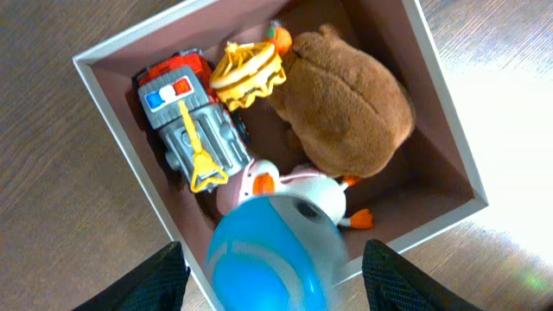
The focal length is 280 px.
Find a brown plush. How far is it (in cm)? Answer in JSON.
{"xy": [340, 99], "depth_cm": 16.7}
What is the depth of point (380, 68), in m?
0.176
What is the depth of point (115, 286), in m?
0.064
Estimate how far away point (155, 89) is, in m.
0.176
